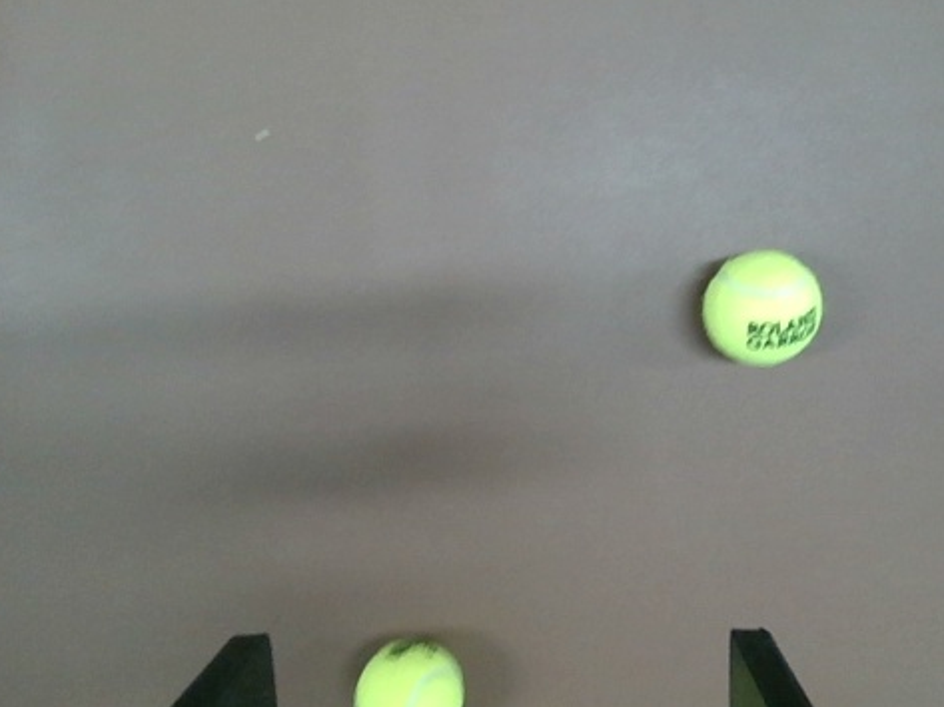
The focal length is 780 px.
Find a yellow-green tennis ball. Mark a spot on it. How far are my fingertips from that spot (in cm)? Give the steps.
Where the fingertips would meet: at (503, 644), depth ≈ 16.4 cm
Yellow-green tennis ball: at (763, 300), depth ≈ 44.0 cm
Ahead = object depth − fingertip depth = 44.0 − 16.4 = 27.6 cm
Right of the fingertips ≈ 13.0 cm
Down from the fingertips ≈ -9.5 cm
Distance = √(ahead² + right² + down²) = √(27.6² + 13.0² + (-9.5)²) = 32.0 cm
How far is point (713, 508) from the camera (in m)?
0.519
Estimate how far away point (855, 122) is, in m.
0.478
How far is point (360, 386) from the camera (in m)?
0.504
